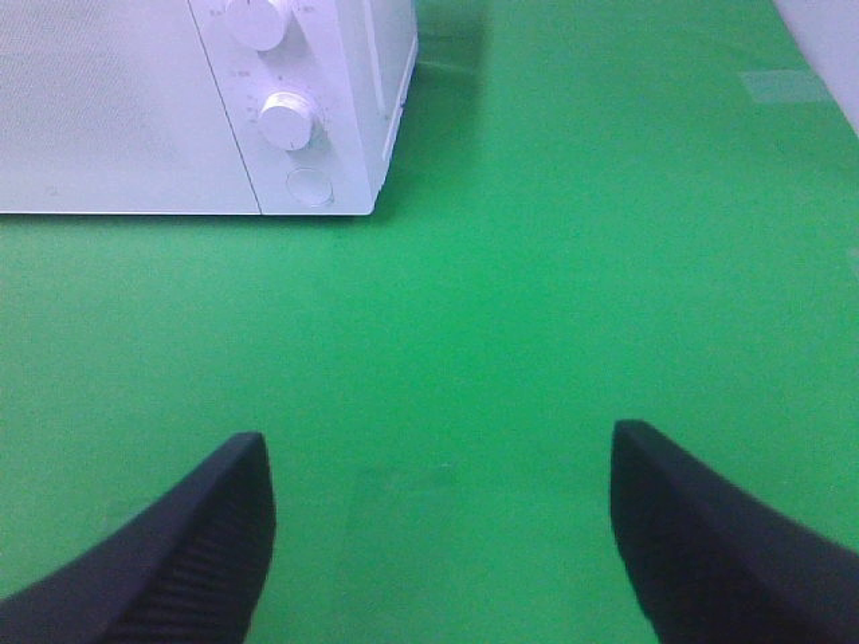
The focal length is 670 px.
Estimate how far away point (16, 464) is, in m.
0.394
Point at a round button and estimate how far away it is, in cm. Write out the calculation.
Pixel: (258, 23)
Edges: (227, 25), (287, 25)
Size in the image = 287 - 227 = 60 px
Physical size ≈ 3.7 cm
Depth = focal length * physical size / size in the image = 670 * 3.7 / 60 = 41.3 cm
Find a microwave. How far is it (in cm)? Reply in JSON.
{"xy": [153, 106], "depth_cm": 47.6}
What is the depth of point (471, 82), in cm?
67.5
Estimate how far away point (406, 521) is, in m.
0.359
